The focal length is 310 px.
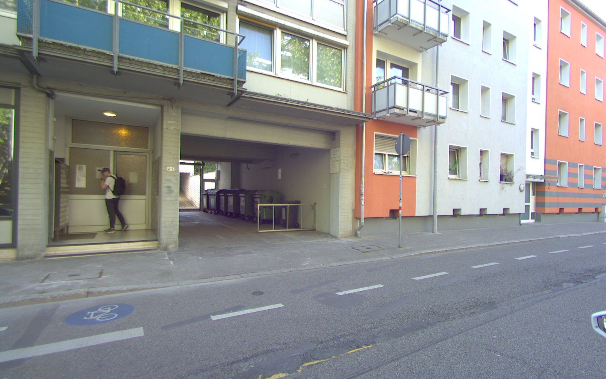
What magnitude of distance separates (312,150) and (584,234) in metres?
11.5

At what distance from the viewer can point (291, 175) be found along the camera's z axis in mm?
13126

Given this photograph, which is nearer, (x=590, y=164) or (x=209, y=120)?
(x=209, y=120)

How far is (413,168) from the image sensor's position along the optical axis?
1167 cm

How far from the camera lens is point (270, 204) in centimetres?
1324

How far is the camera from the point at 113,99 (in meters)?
7.11

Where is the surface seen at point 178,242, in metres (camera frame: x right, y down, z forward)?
(-3.24, 1.25, 7.93)

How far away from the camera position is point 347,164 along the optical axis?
10227 millimetres

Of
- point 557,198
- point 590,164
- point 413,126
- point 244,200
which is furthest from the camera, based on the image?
point 590,164

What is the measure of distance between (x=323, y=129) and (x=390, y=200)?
340 cm

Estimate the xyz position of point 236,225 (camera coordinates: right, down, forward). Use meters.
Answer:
(-2.55, 1.22, 11.52)

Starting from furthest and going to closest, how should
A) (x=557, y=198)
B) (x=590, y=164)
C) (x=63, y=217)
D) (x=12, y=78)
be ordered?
(x=590, y=164), (x=557, y=198), (x=63, y=217), (x=12, y=78)

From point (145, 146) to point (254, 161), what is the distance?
7648mm

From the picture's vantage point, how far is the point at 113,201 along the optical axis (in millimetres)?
8741

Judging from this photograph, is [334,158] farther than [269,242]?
Yes

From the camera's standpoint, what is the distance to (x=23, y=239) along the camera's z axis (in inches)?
242

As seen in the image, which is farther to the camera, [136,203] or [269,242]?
[136,203]

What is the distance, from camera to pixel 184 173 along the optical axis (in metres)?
32.5

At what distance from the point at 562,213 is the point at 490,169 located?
8.33m

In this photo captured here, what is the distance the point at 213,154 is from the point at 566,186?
65.3ft

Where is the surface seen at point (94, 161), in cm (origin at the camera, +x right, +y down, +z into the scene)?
(-596, -81, 879)

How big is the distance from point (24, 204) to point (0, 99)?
2.01 metres

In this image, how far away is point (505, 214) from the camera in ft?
50.2
